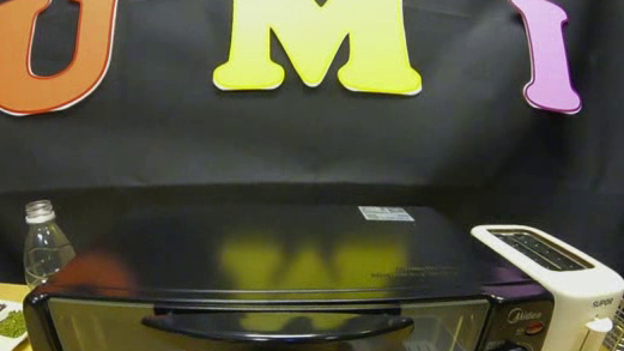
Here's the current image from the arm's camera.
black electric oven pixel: <280, 338>
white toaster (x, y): <565, 307>
